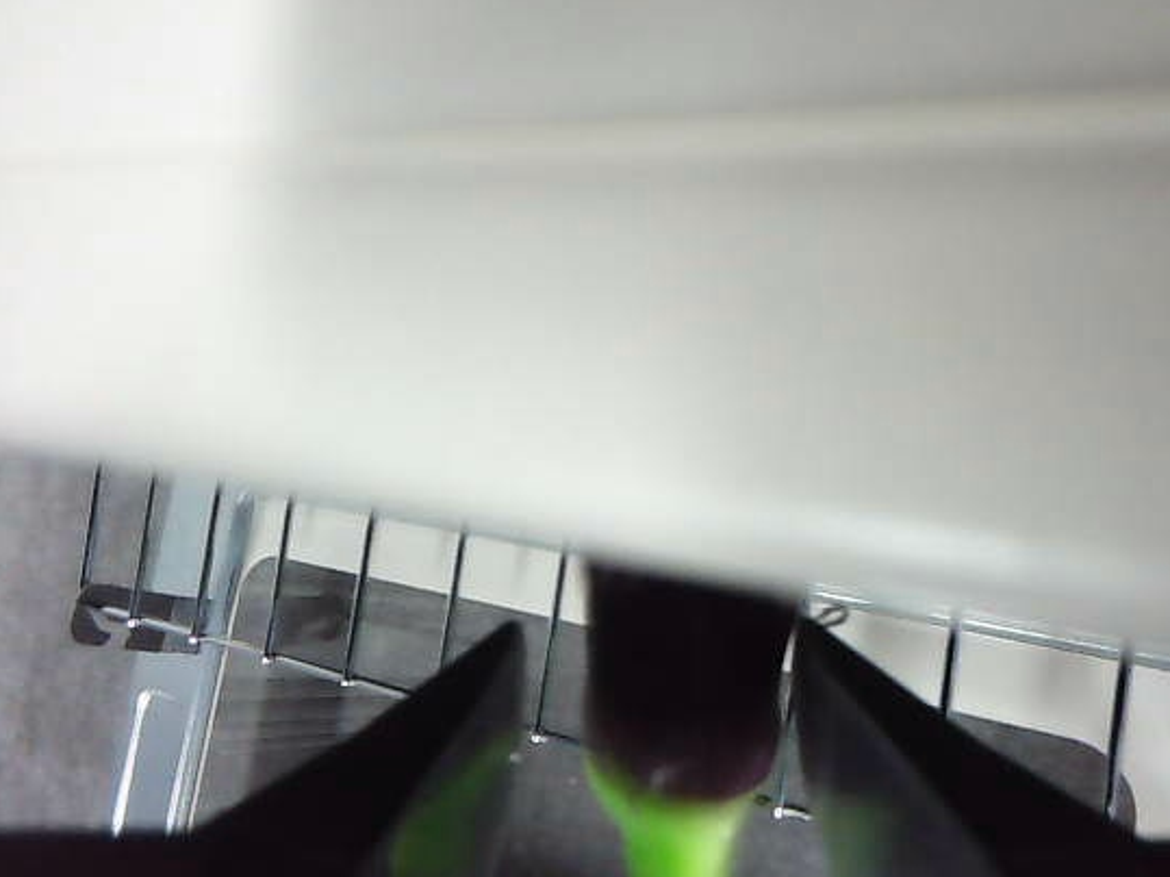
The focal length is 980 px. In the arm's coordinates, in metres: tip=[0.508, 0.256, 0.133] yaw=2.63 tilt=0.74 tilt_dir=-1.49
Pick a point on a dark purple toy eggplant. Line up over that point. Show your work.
Dark purple toy eggplant: pixel (682, 689)
Where the gripper would land: (691, 647)
Gap right in the picture ≈ -0.002 m
Gap up in the picture ≈ -0.005 m
Picture right, in the arm's axes = (cos(yaw), sin(yaw)) = (cos(2.63), sin(2.63)) = (-0.872, 0.490)
Picture up, in the arm's axes = (-sin(yaw), cos(yaw)) = (-0.490, -0.872)
Move = gap right × picture right + gap up × picture up = -0.002 × (-0.872, 0.490) + (-0.005) × (-0.490, -0.872) = (0.004, 0.003) m
Target = tip + move = (0.508, 0.256) + (0.004, 0.003) = (0.512, 0.259) m
Distance to move = √(0.004² + 0.003²) = 0.005 m
Lined up before the move (within 0.02 m)? 0.005 < 0.02, so yes
